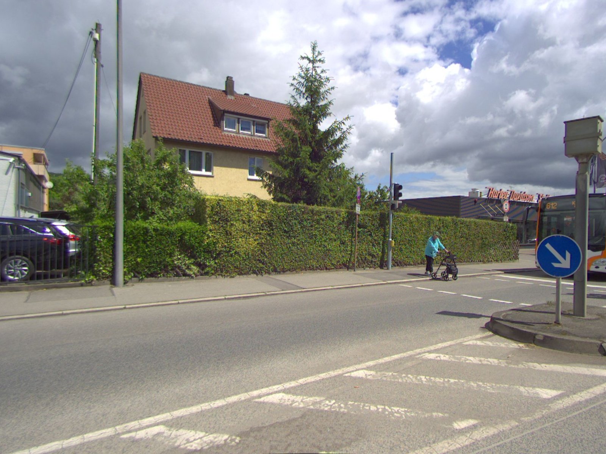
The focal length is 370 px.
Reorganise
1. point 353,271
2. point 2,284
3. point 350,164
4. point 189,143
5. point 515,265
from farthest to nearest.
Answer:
point 189,143 > point 350,164 > point 515,265 > point 353,271 > point 2,284

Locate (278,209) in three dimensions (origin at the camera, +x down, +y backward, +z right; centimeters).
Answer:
(-52, -1146, -74)

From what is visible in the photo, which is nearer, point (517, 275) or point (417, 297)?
point (417, 297)

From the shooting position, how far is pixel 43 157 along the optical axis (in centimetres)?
5207

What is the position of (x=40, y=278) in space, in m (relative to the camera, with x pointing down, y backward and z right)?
(1.10, -8.43, -5.84)

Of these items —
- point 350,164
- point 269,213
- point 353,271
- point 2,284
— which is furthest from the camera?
point 350,164

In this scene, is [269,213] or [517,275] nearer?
[269,213]

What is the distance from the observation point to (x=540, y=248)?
17.9ft

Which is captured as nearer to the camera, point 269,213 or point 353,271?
point 269,213

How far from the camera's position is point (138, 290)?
27.4 ft

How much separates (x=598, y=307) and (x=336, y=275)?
20.7 ft

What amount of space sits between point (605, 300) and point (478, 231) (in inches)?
389

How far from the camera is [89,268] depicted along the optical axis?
29.6ft

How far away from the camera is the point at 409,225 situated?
14893 mm

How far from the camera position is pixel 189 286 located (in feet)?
29.0

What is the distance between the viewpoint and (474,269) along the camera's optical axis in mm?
13859

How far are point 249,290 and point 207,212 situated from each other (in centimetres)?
267

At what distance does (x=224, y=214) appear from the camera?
10515 millimetres

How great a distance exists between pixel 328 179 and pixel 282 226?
17.2ft

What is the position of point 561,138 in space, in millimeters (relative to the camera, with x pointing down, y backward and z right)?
(-1354, -5856, 4114)

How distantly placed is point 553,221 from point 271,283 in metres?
12.5

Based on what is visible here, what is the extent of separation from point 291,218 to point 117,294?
550cm

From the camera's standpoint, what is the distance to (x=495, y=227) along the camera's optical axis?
720 inches
